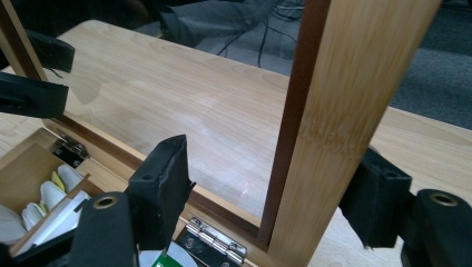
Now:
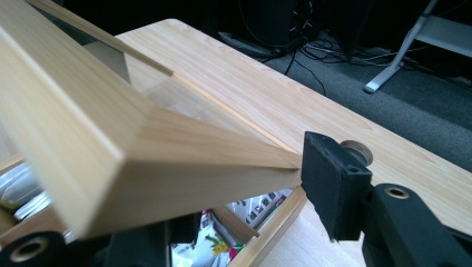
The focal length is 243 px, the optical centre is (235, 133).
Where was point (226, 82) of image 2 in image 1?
[160, 94]
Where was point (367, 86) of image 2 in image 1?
hidden
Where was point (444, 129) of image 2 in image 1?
[448, 63]
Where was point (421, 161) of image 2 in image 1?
[456, 150]
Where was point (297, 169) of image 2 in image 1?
out of view
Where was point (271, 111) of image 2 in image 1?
[224, 123]
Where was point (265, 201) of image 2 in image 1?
out of view
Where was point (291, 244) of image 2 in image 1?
out of view
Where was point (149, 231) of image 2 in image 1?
on the gripper
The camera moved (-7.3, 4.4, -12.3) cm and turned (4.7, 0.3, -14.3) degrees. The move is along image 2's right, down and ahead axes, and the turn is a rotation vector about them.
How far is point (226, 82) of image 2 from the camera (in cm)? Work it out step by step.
In image 1: (160, 94)
Lens distortion: small
Corrected for the turn = (160, 94) rotated by (-4.7, -0.3, 14.3) degrees = (169, 97)
Shift in x = 169 - 226 = -57 px
Pixels from centre = 169 - 235 = -66 px
Depth = (focal length * move right - pixels from centre * move ahead) / shift = (243 * (-7.3) - (-66) * (-12.3)) / (-57) = (-1773.9 - 811.8) / (-57) = -2585.7 / (-57) = 45.4 cm
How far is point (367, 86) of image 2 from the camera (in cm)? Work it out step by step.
In image 1: hidden, so can't triangulate
Depth by eye ≈ 154.4 cm
